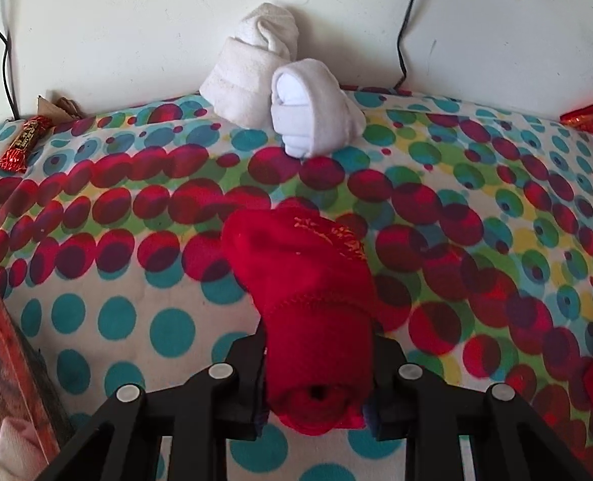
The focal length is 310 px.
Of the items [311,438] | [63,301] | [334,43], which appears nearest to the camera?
[311,438]

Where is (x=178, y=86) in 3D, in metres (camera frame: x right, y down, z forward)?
(-0.105, -0.132, 0.232)

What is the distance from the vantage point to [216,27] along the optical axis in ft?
0.617

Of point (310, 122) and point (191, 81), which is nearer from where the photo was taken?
point (310, 122)

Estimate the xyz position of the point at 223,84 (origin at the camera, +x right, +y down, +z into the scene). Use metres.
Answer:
(-0.050, -0.103, 0.184)

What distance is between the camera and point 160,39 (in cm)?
19.1

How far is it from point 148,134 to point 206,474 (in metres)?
0.235

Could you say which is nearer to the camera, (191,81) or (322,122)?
(322,122)

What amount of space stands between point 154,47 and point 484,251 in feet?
0.926

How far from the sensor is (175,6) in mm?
168

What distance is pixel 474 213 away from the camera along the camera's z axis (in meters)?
0.175

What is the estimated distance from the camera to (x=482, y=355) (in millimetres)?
131

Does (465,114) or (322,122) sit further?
(465,114)

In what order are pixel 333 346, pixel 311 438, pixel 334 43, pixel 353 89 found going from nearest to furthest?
1. pixel 333 346
2. pixel 311 438
3. pixel 334 43
4. pixel 353 89

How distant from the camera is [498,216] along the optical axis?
6.85 inches

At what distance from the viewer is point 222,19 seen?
0.600 ft

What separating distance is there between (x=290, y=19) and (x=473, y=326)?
0.221m

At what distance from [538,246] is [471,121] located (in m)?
0.125

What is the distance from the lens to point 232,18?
0.601 ft

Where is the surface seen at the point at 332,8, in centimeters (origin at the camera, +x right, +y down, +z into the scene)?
(2.4, -16.8, 17.8)

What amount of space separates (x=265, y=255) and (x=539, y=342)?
159 mm

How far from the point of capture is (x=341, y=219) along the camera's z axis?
173mm

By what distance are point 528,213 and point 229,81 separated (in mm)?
226
